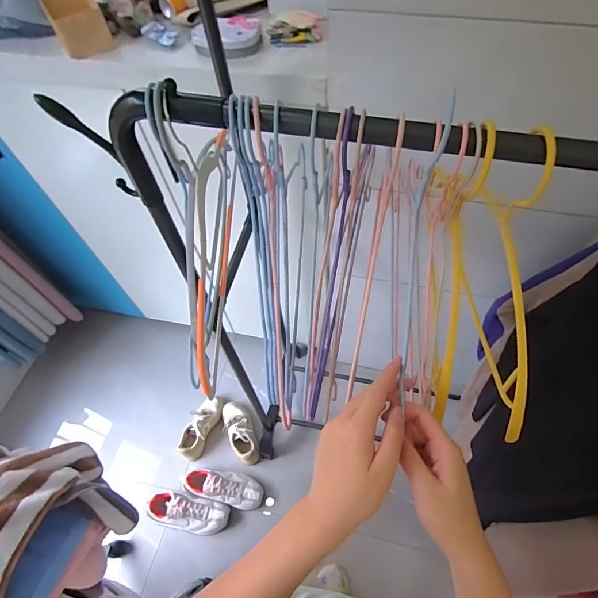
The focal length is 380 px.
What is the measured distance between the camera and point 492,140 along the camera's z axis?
29.4 centimetres

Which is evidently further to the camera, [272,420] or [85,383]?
[85,383]

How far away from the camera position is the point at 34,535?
0.492m

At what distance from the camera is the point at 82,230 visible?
4.217 ft

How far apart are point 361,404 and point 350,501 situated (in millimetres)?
75

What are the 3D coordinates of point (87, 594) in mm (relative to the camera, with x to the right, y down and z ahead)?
(-388, 549, 680)

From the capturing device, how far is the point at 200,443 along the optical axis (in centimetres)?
135.9

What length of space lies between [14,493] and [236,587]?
15.99 inches

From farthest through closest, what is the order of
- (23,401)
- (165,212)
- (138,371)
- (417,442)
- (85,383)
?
(138,371) > (85,383) > (23,401) > (165,212) > (417,442)

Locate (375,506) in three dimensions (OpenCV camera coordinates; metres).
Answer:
(0.059, 0.160, 0.275)

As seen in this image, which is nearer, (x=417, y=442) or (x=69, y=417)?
(x=417, y=442)

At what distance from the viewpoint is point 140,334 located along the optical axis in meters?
2.059

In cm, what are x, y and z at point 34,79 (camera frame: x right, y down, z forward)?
(-57.1, -47.1, 89.3)

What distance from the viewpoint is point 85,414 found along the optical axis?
6.922ft

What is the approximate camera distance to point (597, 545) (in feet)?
1.396

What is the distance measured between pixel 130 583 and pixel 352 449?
4.475 ft

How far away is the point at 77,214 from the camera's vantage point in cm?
124.8

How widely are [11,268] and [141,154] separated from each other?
1.319 meters

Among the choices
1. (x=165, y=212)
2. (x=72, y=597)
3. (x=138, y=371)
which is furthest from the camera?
(x=138, y=371)

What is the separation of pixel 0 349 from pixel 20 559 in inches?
51.29

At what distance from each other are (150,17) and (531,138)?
783 mm

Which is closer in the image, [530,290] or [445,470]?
[445,470]

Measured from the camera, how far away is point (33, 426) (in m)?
1.790
